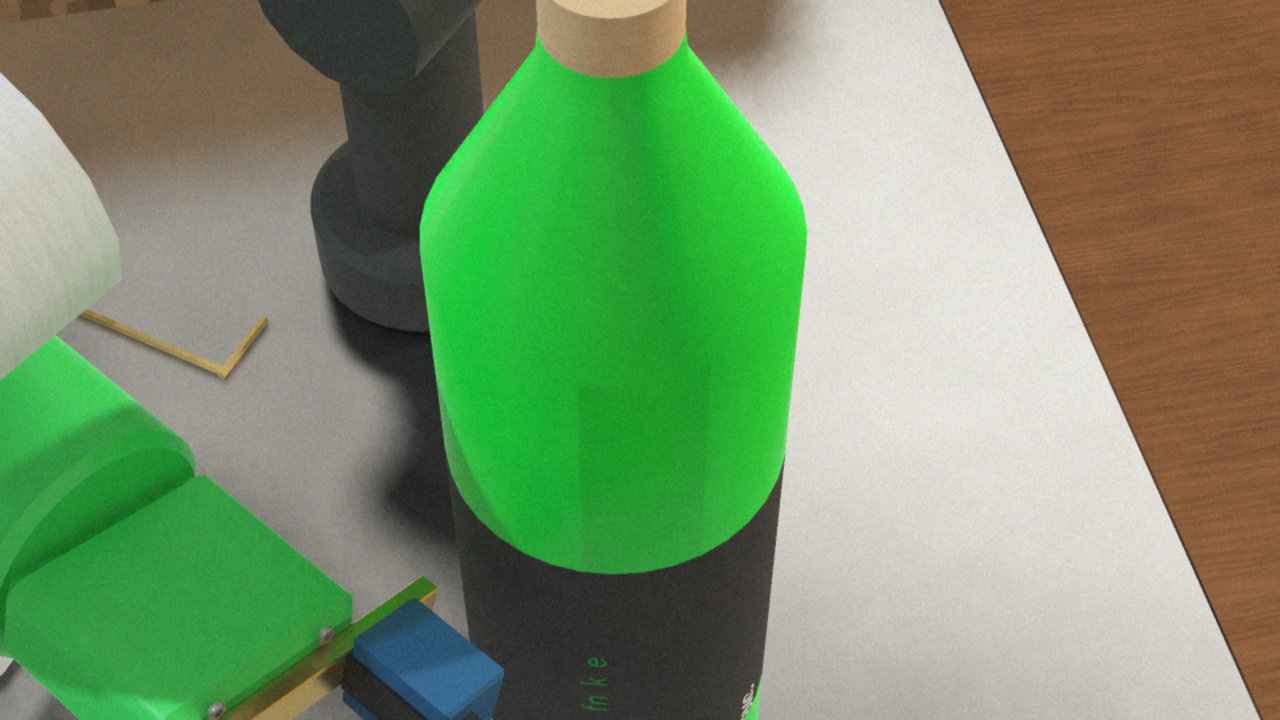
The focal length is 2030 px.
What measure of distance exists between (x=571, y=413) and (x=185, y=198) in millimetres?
377

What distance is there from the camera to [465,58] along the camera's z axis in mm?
665

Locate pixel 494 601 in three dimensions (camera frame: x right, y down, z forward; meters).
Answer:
(-0.038, 0.063, 0.532)

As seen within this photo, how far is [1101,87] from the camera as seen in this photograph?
2.139 metres

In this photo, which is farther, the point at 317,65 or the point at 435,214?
the point at 317,65

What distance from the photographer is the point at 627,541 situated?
48.4 centimetres

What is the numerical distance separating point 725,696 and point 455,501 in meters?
0.105

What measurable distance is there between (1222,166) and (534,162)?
1.771m

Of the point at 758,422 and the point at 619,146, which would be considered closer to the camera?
the point at 619,146

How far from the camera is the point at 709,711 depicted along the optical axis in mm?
570

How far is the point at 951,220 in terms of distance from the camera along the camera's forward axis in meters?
0.771

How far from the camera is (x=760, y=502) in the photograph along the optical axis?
1.656 feet

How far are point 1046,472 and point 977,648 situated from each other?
0.248ft

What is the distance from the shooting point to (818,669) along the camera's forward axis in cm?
65.4

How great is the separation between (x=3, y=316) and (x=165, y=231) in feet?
1.153

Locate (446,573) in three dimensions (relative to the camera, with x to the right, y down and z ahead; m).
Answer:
(-0.064, 0.071, 0.675)

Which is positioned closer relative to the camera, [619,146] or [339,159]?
[619,146]

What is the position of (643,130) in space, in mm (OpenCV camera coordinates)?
(1, -47, 411)

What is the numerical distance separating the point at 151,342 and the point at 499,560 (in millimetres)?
268

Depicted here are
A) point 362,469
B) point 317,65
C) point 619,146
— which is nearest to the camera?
point 619,146

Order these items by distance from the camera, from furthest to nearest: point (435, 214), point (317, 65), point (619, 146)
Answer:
point (317, 65)
point (435, 214)
point (619, 146)

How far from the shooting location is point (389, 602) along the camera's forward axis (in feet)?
1.609

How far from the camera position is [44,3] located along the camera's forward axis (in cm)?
99.8
